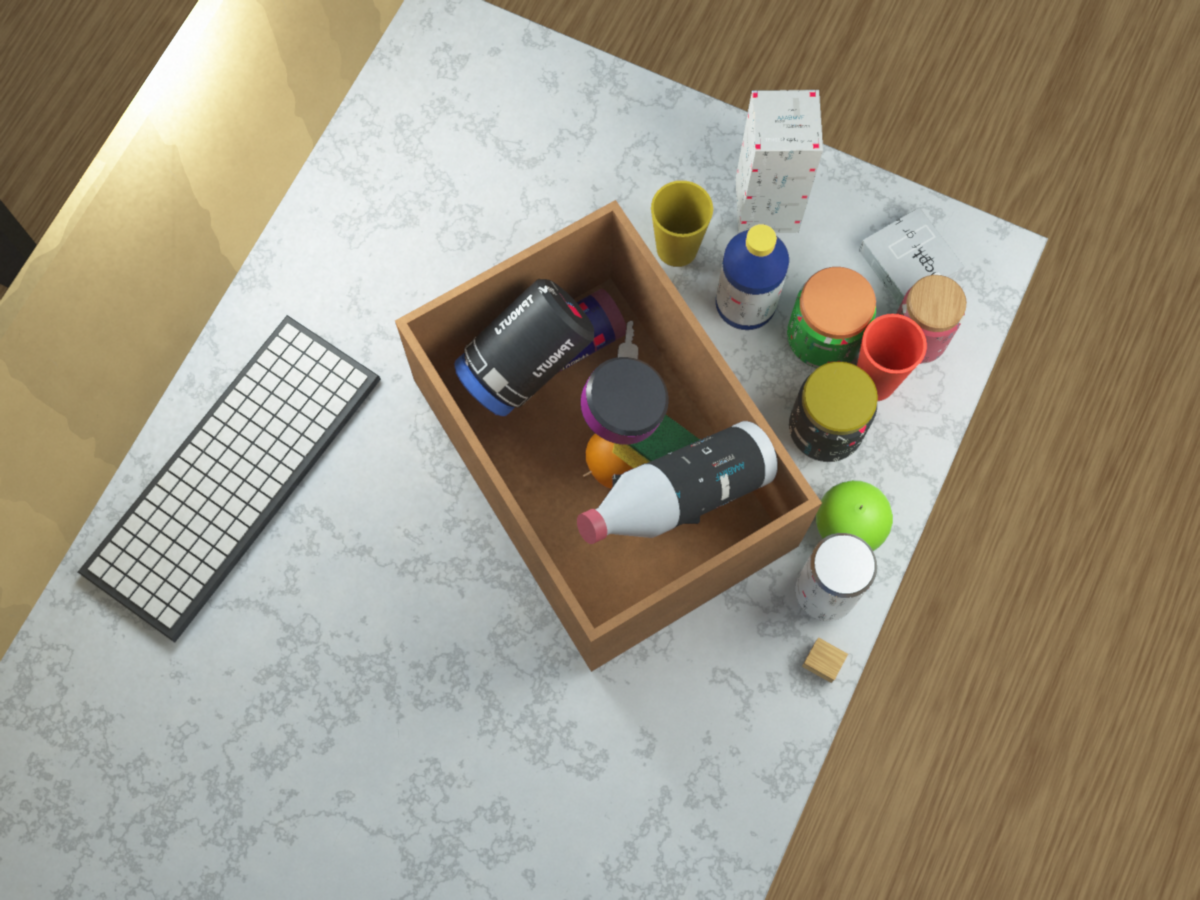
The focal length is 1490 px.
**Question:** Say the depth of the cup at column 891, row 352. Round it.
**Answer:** about 1.6m

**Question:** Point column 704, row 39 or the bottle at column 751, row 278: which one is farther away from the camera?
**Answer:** point column 704, row 39

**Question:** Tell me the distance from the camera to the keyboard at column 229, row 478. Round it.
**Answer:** about 1.6m

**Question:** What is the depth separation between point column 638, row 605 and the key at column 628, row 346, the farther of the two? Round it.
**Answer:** about 0.2m

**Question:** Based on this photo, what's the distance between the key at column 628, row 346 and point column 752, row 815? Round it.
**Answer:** about 0.5m

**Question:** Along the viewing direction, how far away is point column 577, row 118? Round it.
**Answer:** about 1.8m

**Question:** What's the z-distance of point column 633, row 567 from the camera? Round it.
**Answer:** about 1.6m

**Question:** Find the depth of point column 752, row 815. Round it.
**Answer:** about 1.5m

